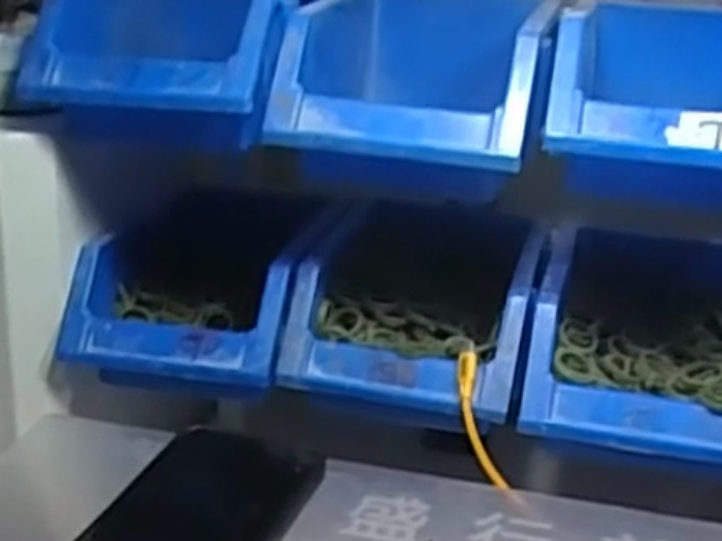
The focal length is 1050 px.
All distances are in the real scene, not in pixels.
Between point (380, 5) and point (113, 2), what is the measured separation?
15.2cm

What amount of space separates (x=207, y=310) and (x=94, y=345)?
79mm

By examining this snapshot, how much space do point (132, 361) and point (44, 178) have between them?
105 millimetres

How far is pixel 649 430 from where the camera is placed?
49.6 centimetres

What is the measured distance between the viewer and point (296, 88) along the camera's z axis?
50.4cm

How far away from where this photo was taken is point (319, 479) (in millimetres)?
493

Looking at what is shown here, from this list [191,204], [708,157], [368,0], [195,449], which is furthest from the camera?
[191,204]

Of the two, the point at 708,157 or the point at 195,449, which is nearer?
the point at 708,157

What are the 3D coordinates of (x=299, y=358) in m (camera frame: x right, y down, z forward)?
(-0.031, 0.045, 0.536)

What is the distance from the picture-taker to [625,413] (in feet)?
1.649

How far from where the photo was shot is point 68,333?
56.9cm

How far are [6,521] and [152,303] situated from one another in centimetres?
17.9

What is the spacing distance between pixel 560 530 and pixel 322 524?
10.9cm

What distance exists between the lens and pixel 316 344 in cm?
53.9

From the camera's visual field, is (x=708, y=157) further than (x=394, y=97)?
No

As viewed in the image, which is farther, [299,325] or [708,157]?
[299,325]

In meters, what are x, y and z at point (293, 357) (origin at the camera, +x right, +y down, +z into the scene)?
(-0.034, 0.045, 0.537)

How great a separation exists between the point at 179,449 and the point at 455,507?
13.5 centimetres

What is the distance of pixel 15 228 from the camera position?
0.548 meters

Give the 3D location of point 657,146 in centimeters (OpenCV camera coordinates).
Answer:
(12.9, -5.4, 45.4)

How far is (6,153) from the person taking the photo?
534 mm

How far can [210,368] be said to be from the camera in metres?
0.544

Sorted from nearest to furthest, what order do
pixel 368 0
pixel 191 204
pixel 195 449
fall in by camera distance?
pixel 195 449, pixel 368 0, pixel 191 204
